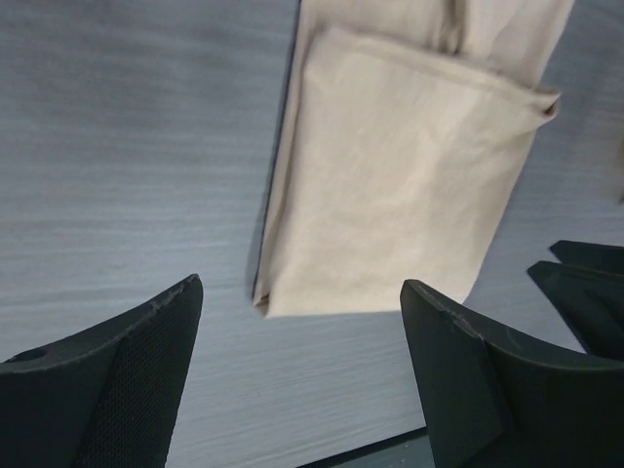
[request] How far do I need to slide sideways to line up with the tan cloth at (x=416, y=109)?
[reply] 0.074 m right
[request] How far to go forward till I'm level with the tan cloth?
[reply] about 0.145 m
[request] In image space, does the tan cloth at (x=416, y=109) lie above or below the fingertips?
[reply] above
